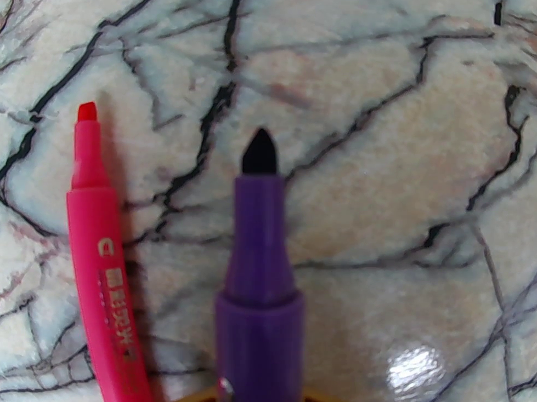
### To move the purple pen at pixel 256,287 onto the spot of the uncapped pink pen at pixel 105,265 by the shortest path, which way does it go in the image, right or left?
left

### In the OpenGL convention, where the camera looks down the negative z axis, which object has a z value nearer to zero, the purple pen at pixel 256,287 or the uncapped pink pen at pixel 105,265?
the purple pen

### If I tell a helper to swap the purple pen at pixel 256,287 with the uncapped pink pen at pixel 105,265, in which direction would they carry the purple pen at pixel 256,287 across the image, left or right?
left

